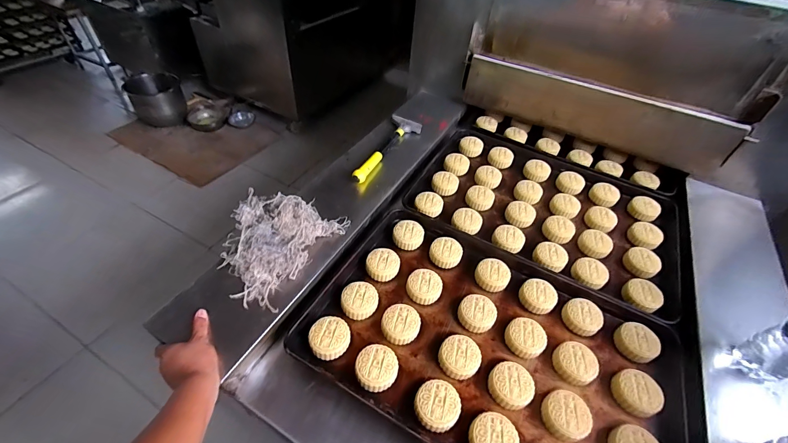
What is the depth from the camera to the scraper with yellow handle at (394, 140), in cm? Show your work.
Edge pixels: (352, 178), (417, 122)
Actual size across the view: about 22.7 cm
Size in pixels = sqrt((417 - 352)^2 + (178 - 122)^2) = 86 px
Focal length: about 340 px
Depth = focal length * actual size / size in pixels = 340 * 22.7 / 86 = 89.7 cm
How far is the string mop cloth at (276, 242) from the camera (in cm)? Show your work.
Edge pixels: (313, 201), (242, 304)
Actual size across the view: about 24.1 cm
Size in pixels = sqrt((313 - 242)^2 + (304 - 201)^2) = 125 px
Depth = focal length * actual size / size in pixels = 340 * 24.1 / 125 = 65.6 cm
